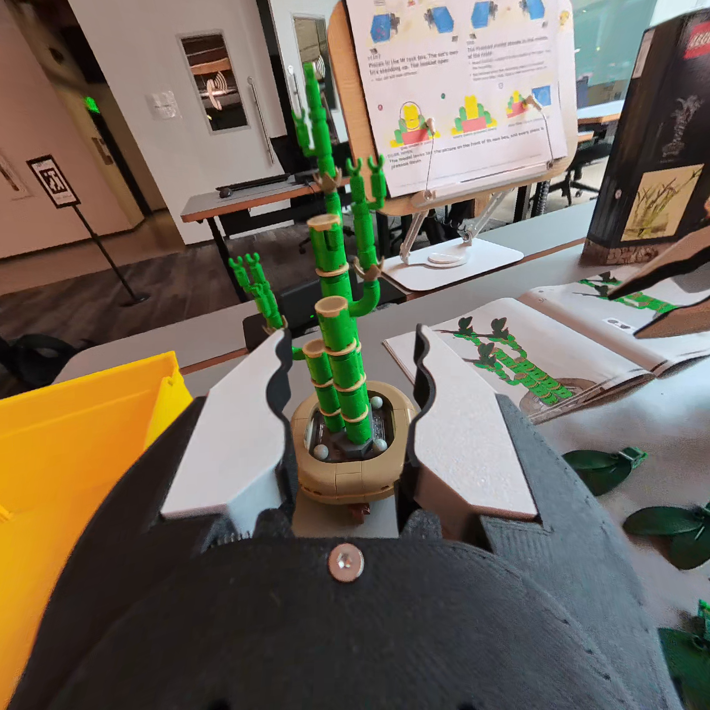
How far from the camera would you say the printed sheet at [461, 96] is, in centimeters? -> About 37.9 cm.
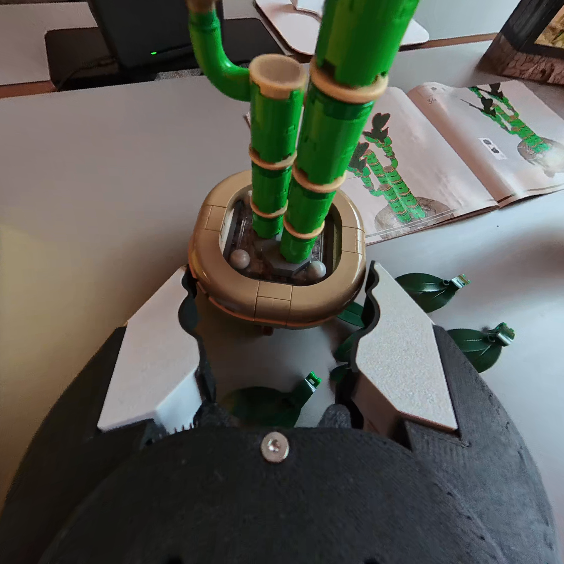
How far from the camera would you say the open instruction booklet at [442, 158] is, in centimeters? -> About 23.8 cm.
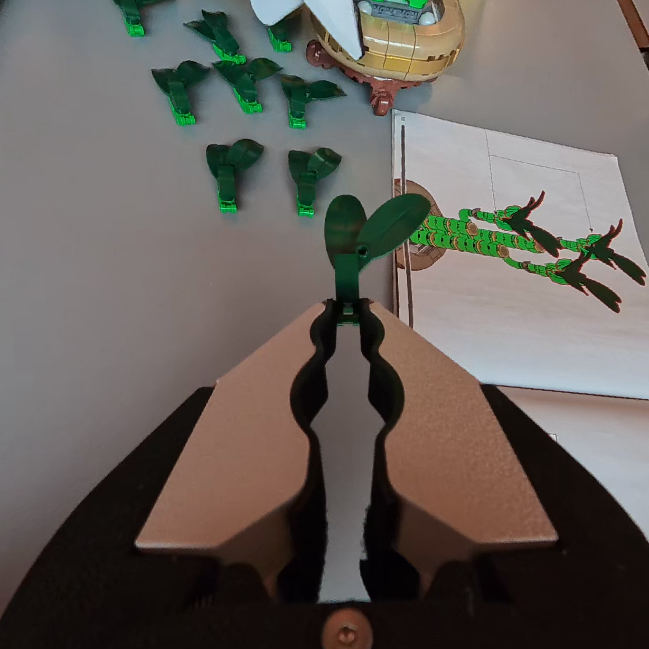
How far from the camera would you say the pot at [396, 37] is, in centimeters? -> About 25.3 cm.
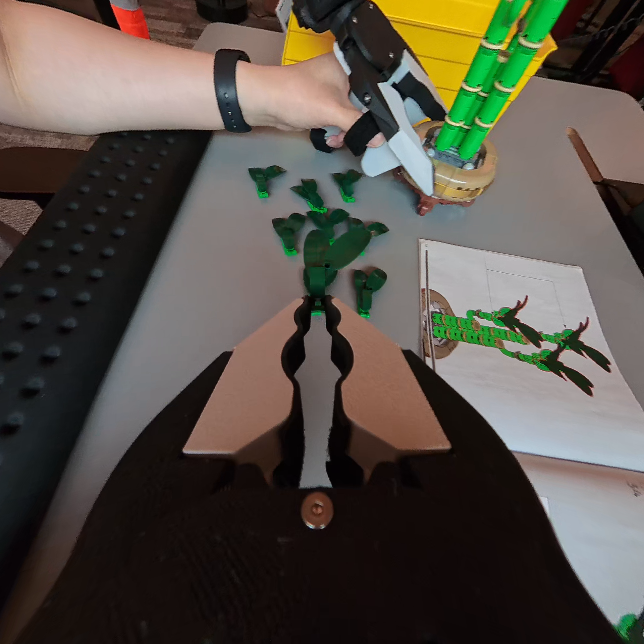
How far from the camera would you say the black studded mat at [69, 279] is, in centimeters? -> About 20.4 cm.
